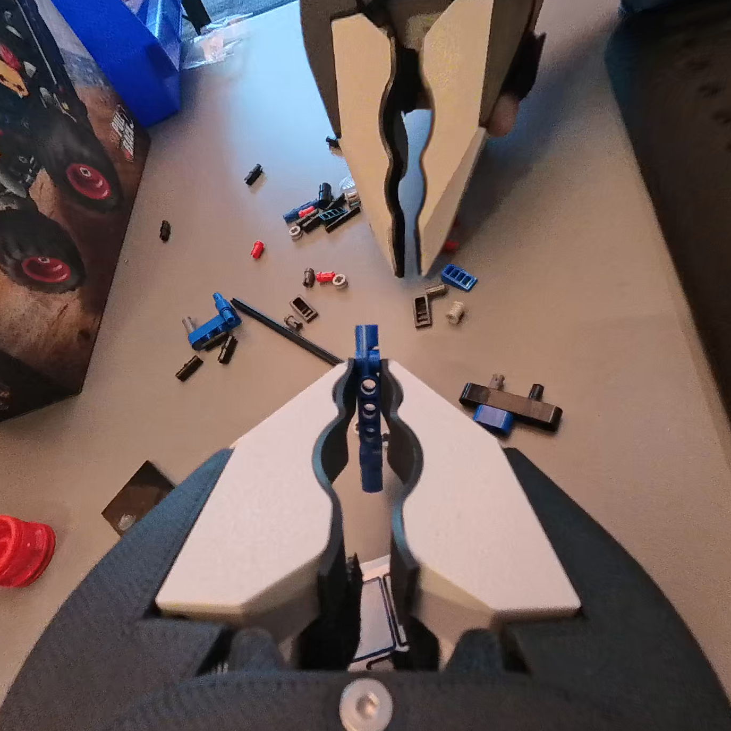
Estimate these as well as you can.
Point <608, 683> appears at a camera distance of 5.0 centimeters.
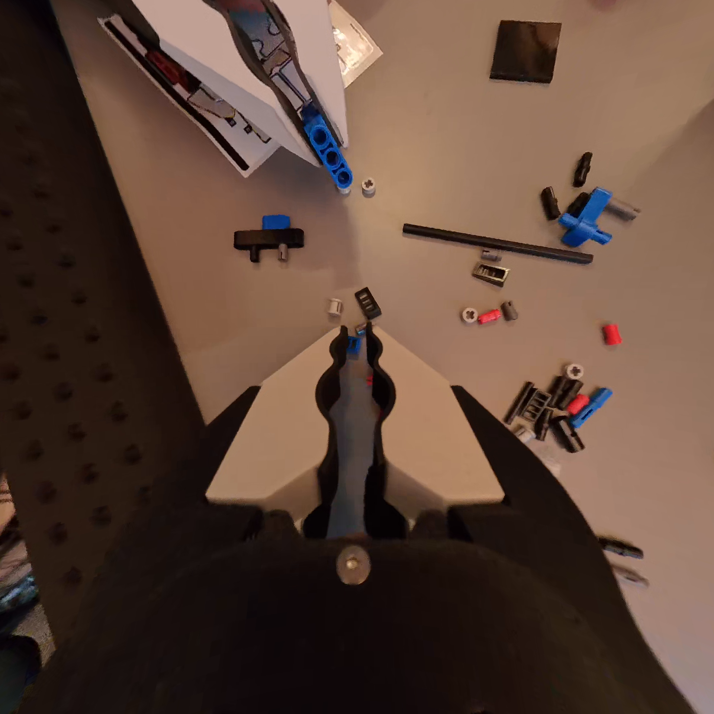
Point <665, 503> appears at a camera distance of 14.0 centimeters.
